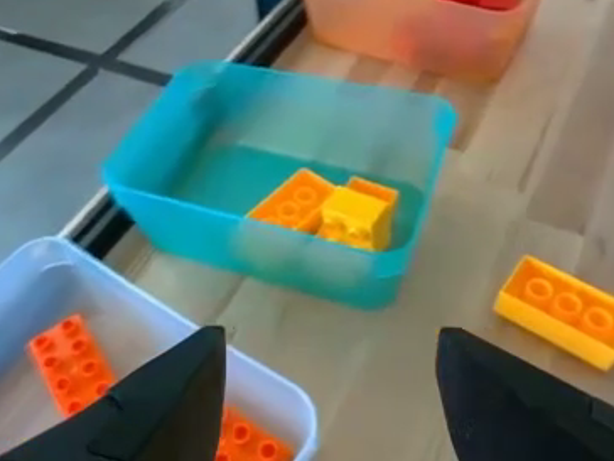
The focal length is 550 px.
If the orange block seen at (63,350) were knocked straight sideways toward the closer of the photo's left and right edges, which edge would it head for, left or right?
left
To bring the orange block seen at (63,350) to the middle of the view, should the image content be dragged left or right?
right
